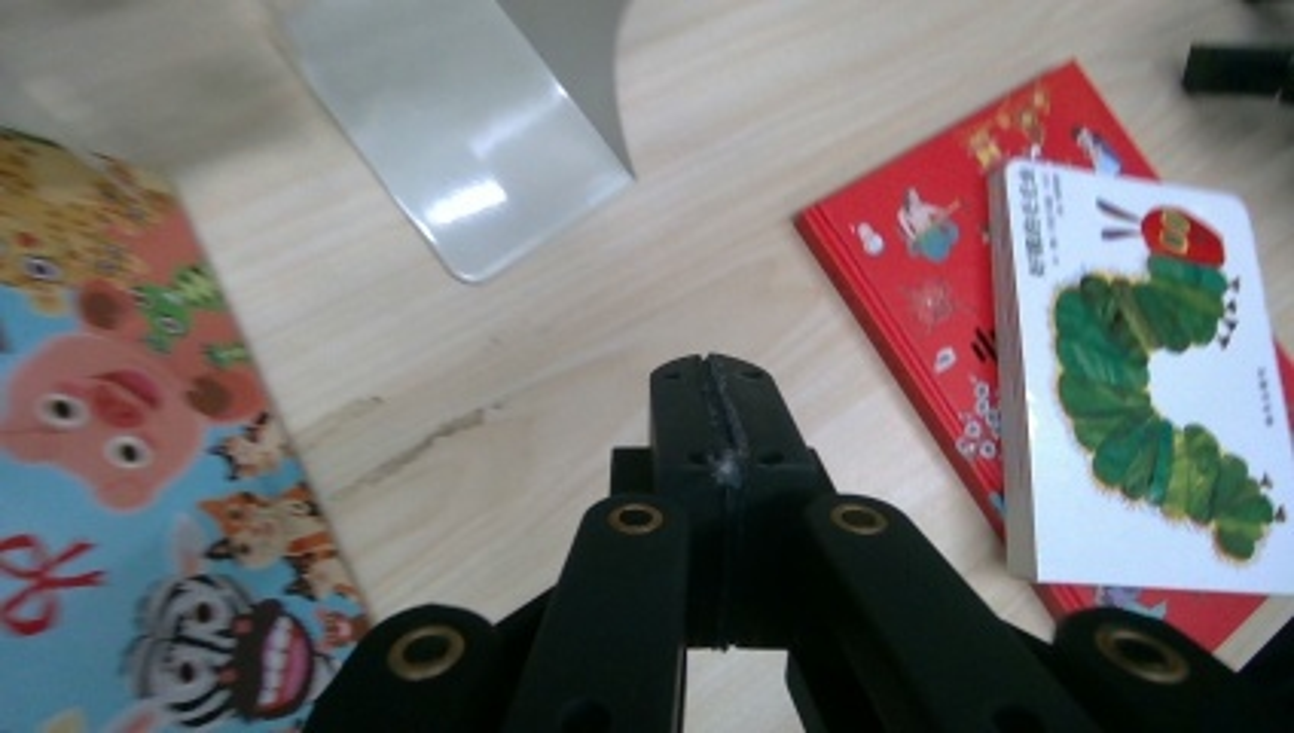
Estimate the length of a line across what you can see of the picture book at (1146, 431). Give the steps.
Actual size ≈ 17.6 cm
Edge pixels: (1133, 181), (1154, 584)
Apparent size = √((1154 − 1133)² + (584 − 181)²) = 404 px
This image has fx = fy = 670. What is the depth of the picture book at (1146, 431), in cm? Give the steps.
Depth = focal length × actual size / apparent size = 670 × 17.6 / 404 = 29.2 cm
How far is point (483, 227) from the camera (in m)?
0.26
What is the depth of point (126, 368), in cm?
19.1
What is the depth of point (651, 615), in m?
0.06
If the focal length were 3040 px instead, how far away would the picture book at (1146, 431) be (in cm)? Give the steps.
Depth = focal length × actual size / apparent size = 3040 × 17.6 / 404 = 132.4 cm
